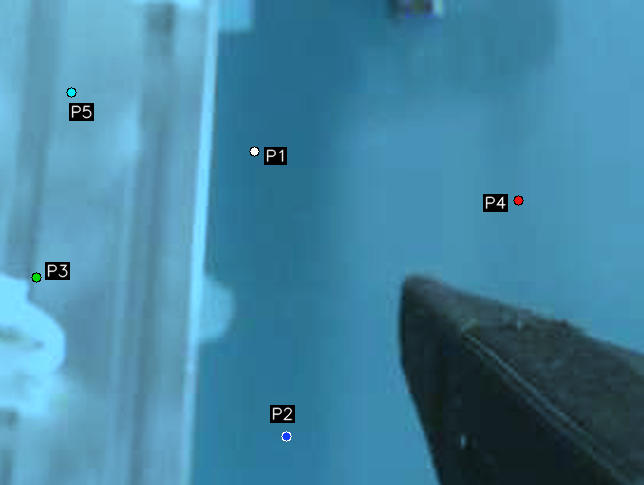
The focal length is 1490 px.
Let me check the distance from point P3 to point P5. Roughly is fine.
0.05 meters
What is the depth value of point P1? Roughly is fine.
0.41 meters
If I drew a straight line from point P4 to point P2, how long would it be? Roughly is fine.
0.10 meters
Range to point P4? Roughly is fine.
0.41 meters
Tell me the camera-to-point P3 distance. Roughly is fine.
0.37 meters
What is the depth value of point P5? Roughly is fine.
0.39 meters
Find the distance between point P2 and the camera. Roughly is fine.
0.38 meters
